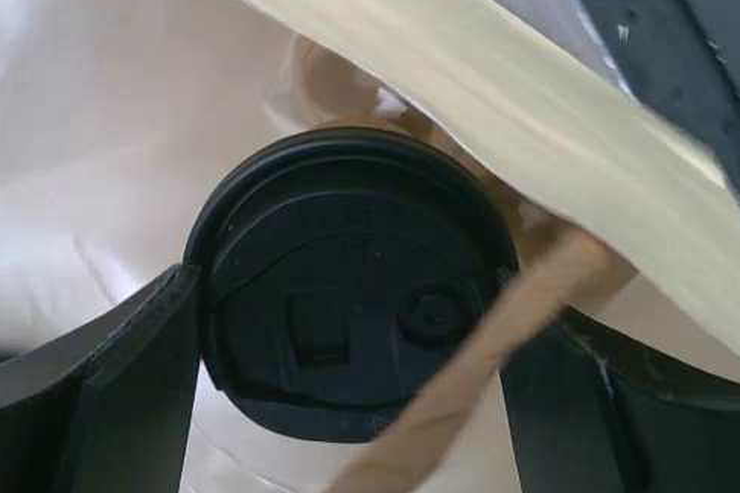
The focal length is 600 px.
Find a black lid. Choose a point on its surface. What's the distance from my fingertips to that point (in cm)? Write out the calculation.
Where the fingertips would meet: at (350, 280), depth: about 14.9 cm
Black lid: at (354, 253), depth: about 13.7 cm
Ahead = object depth - fingertip depth = 13.7 - 14.9 = -1.2 cm
Right of the fingertips: about 0.1 cm
Down from the fingertips: about -0.8 cm
Total distance = sqrt(ahead^2 + right^2 + down^2) = sqrt((-1.2)^2 + 0.1^2 + (-0.8)^2) = 1.4 cm
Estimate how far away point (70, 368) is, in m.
0.082
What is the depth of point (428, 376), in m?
0.150
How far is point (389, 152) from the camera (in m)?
0.136
